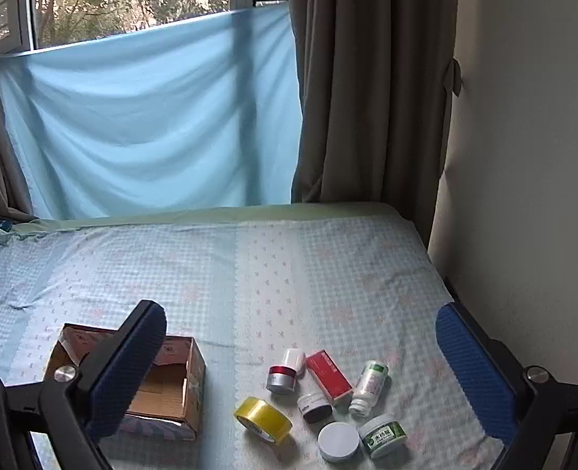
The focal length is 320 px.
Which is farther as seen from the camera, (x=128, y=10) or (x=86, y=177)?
(x=86, y=177)

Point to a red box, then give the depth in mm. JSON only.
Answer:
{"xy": [328, 375], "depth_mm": 558}

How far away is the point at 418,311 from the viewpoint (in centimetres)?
69.5

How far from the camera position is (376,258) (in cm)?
83.8

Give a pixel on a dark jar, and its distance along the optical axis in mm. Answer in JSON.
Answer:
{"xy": [315, 406], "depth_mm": 501}

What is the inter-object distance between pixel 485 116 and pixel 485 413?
2.819 ft

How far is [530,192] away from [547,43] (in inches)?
13.43

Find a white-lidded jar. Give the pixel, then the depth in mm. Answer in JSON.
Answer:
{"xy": [339, 441], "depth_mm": 452}

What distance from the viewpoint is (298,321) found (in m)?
0.70

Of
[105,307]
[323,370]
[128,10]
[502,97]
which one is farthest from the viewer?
[128,10]

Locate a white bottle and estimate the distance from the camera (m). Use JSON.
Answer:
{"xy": [368, 386], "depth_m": 0.526}

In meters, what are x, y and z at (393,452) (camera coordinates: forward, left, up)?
(0.447, -0.176, -0.383)

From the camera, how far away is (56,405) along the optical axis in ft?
0.18

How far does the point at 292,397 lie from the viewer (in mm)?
563

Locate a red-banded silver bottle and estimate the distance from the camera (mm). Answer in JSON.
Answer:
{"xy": [284, 372], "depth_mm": 572}

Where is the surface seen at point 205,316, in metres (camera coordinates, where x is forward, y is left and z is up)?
(0.716, 0.193, -0.190)

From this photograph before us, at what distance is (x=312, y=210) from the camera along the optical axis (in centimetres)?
102.1

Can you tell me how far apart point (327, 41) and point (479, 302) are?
84.2 centimetres

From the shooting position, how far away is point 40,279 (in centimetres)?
78.2

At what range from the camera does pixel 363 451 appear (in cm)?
45.9

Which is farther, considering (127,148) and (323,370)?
(127,148)

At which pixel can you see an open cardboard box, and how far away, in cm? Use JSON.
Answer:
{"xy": [164, 385], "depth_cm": 57.2}

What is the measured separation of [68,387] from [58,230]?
1.19 metres
